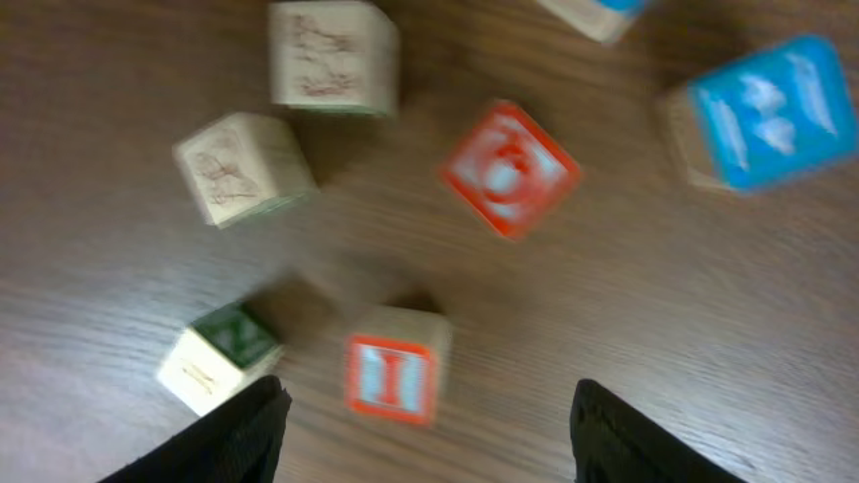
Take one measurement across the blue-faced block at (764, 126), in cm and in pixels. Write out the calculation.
Physical span ~ 3.5 cm
Endpoints: (739, 57), (785, 181)
Span in pixels = sqrt((785 - 739)**2 + (181 - 57)**2) = 132 px
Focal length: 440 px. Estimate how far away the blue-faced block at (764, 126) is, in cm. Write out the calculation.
Distance from the camera = focal length * physical span / span in pixels = 440 * 3.5 / 132 = 11.7 cm
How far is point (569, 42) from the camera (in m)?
0.15
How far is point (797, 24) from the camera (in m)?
0.13
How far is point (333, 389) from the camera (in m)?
0.19
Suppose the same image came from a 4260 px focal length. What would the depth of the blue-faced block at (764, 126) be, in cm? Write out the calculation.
Distance from the camera = focal length * physical span / span in pixels = 4260 * 3.5 / 132 = 113.0 cm
